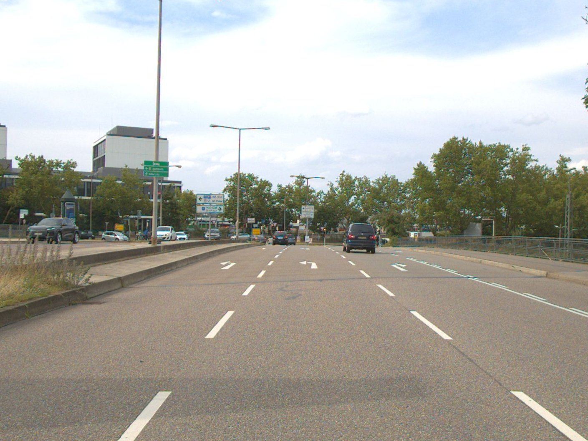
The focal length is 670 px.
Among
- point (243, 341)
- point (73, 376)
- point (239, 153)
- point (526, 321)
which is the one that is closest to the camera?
point (73, 376)

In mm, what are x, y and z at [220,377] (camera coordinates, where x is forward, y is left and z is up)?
(6963, 758, -1538)

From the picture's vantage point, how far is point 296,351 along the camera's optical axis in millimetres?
8400

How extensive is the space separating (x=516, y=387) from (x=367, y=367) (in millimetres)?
1676

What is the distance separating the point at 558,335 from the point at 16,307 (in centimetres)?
846

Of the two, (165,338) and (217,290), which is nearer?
(165,338)

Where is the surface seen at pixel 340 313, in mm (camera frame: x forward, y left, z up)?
(12006, -830, -1581)

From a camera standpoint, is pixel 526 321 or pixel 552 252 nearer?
pixel 526 321

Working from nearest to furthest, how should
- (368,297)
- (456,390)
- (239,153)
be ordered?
1. (456,390)
2. (368,297)
3. (239,153)

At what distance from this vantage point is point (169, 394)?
6.36m

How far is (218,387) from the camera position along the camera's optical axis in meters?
6.57

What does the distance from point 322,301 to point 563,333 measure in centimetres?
531

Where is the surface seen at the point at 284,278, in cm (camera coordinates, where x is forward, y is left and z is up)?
(1957, 28, -160)

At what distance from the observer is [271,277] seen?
20141 millimetres

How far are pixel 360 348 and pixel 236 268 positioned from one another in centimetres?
1600

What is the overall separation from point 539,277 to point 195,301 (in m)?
13.2

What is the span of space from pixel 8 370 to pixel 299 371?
3.13 m

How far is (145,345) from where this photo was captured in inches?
351

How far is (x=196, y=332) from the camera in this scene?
9891 millimetres

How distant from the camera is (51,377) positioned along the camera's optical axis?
7.15 metres

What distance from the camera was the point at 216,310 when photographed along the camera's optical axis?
41.1 ft

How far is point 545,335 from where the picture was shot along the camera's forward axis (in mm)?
9791

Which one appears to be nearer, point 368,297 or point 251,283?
point 368,297
